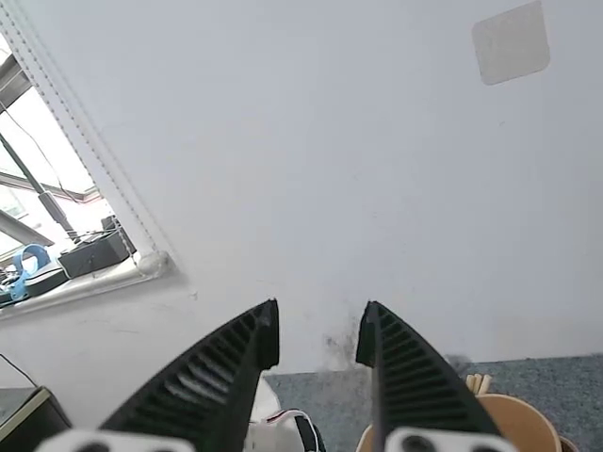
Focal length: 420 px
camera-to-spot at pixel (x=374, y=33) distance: 0.414 meters
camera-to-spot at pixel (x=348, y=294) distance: 0.583 meters
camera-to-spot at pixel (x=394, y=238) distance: 0.515 meters
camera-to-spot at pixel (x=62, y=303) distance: 0.856 meters
